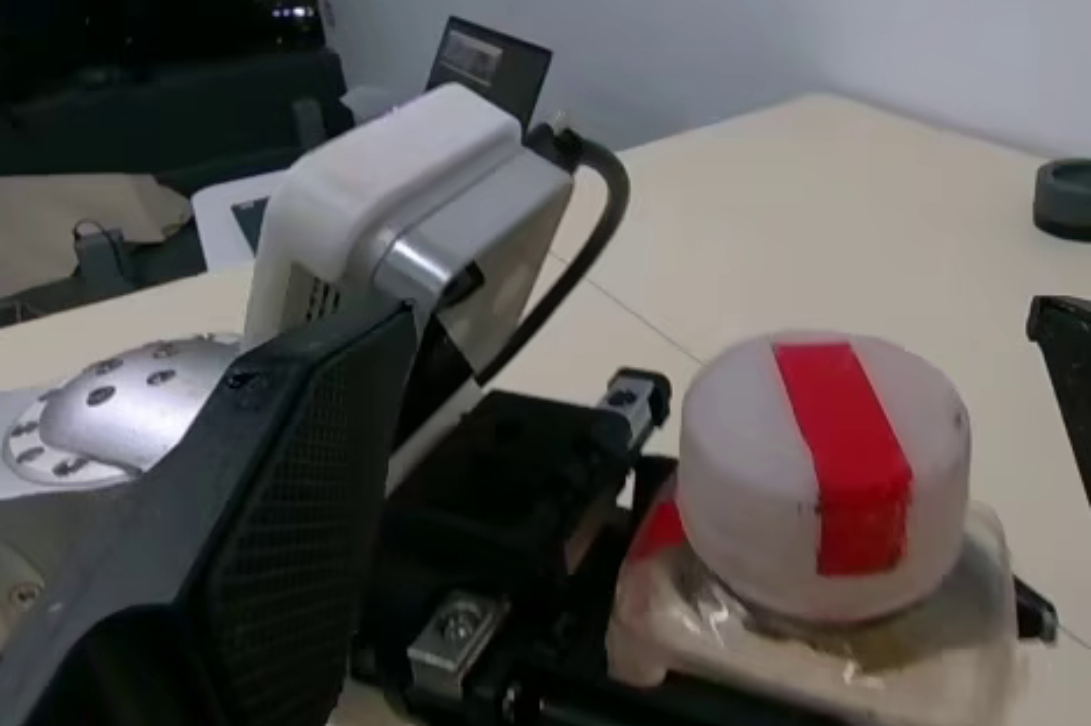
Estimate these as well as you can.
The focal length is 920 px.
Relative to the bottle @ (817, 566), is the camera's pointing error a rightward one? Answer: no
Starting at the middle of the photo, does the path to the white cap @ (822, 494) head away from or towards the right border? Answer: towards
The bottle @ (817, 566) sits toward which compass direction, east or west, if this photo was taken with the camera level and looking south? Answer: west
